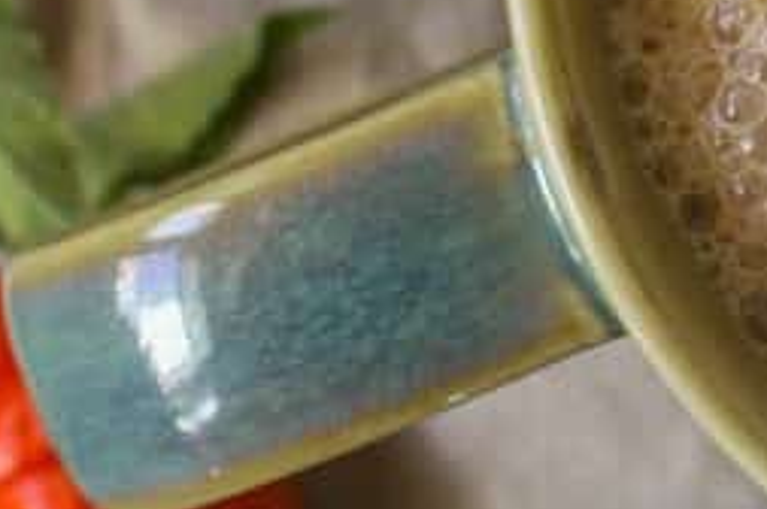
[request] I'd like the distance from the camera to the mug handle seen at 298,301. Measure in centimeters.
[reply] 26.9 centimeters
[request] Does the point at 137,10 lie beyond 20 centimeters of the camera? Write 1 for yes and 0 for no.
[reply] 1
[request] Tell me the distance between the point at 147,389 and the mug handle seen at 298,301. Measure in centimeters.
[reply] 1.2 centimeters
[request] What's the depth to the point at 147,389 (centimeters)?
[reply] 27.2 centimeters
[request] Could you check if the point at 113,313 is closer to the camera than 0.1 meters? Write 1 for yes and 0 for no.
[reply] 0
